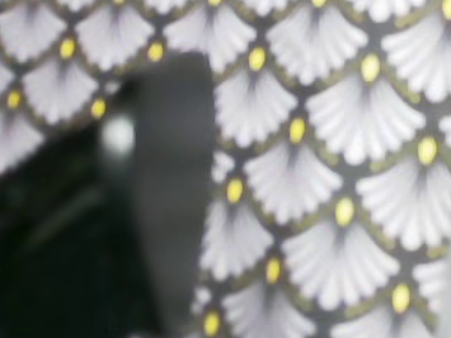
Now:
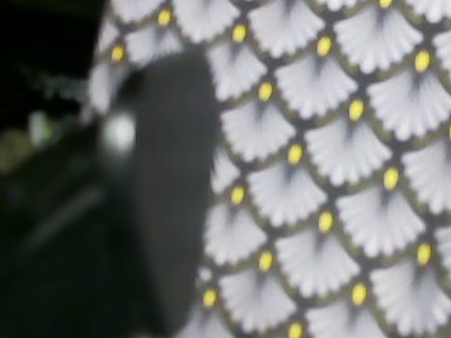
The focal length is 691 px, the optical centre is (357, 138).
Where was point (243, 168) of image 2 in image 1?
hidden
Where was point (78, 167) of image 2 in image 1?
on the gripper
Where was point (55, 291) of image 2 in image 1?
on the gripper
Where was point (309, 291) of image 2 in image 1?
out of view
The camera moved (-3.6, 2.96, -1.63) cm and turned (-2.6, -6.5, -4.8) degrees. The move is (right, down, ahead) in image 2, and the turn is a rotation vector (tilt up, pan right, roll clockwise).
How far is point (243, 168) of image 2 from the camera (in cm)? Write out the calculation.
Same point in image 1: hidden, so can't triangulate
Depth by eye ≈ 26.0 cm
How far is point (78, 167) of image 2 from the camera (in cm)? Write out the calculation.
Same point in image 1: it moves with the camera, so can't triangulate
Depth by eye ≈ 8.4 cm
